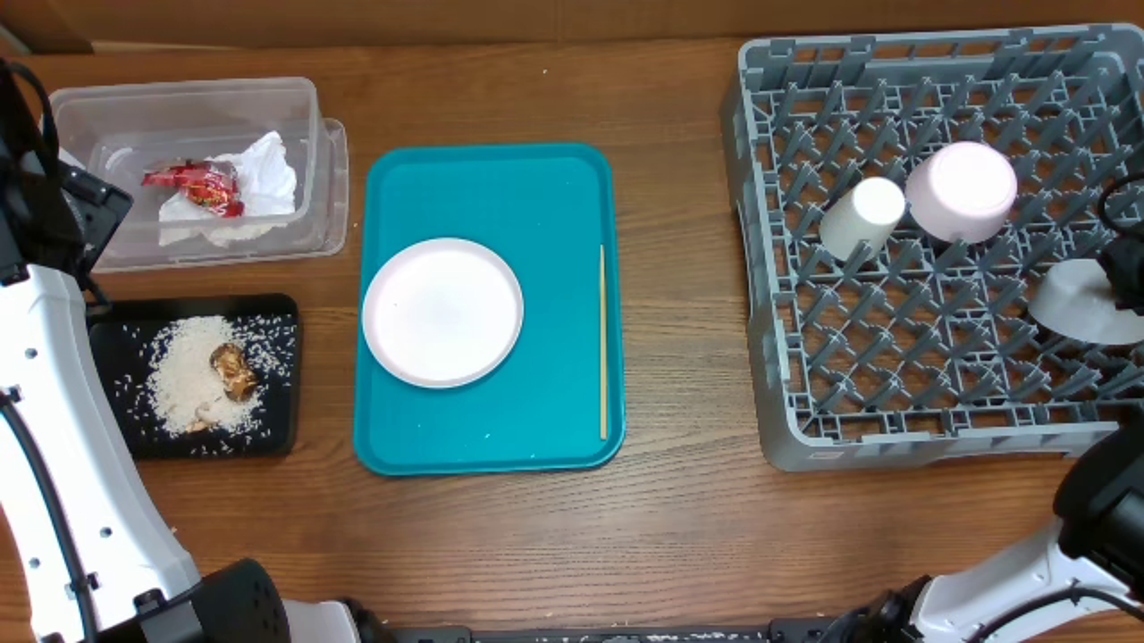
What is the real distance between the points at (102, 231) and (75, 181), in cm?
4.7
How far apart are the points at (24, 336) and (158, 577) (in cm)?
13.1
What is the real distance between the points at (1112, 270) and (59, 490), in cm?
83.2
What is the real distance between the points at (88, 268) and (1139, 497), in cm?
69.0
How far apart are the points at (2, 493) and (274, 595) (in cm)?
16.1
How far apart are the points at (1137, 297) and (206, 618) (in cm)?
79.1
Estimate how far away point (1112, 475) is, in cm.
48.0
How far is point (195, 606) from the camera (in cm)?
37.9
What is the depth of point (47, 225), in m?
0.412
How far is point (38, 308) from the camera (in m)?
0.391
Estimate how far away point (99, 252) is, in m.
0.574
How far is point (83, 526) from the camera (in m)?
0.380
